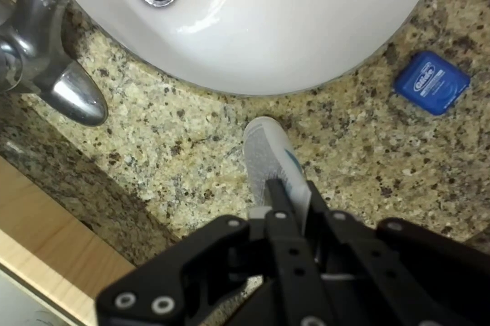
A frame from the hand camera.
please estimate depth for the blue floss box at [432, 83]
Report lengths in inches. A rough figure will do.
Depth: 11 in.

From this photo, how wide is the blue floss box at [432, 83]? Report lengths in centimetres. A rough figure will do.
About 5 cm, judging by the image.

